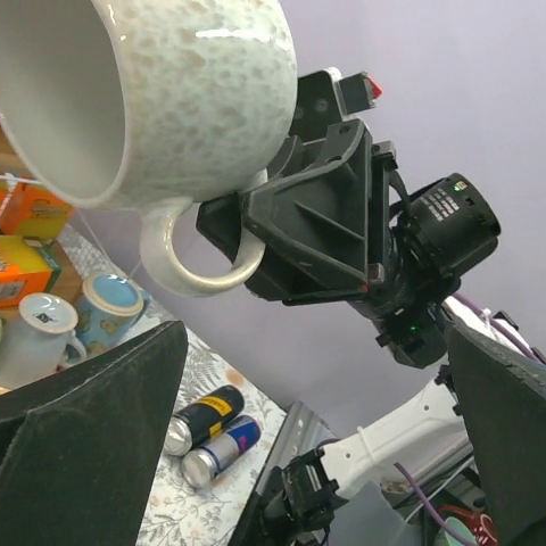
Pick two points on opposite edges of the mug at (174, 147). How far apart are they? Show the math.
Actual size ≈ 8.9 cm
Edge pixels: (14, 147), (279, 147)
Apparent size = 279 - 14 = 265 px
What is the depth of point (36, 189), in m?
0.642
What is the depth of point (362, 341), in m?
0.856
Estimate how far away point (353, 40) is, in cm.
70.2
